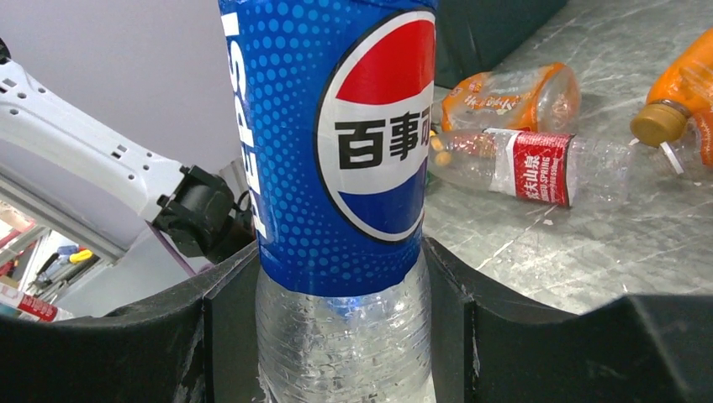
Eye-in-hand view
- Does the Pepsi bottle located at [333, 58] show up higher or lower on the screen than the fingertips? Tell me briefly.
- In the photo, the Pepsi bottle located at [333, 58] appears higher than the fingertips.
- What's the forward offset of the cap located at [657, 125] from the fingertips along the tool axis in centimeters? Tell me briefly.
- 18.2 cm in the pointing direction.
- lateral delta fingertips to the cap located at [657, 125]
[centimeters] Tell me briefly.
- Should be 27.2 cm right.
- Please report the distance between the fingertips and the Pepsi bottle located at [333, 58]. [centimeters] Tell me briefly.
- My estimate: 8.9 cm.
